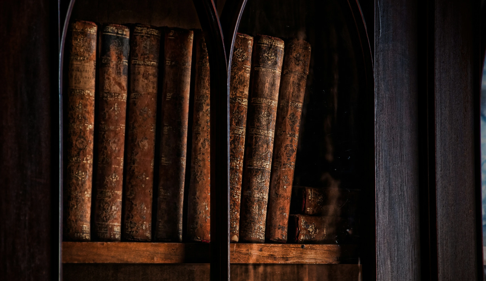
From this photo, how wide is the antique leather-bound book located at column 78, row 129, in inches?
approximately 1.2 inches

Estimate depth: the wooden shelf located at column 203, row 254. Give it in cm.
approximately 83.0 centimeters

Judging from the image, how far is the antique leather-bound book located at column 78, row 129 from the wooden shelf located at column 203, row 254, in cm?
approximately 22.5 centimeters

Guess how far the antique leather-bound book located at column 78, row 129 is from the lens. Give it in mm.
approximately 787 millimeters

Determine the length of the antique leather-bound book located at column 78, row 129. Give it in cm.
approximately 27.1 centimeters

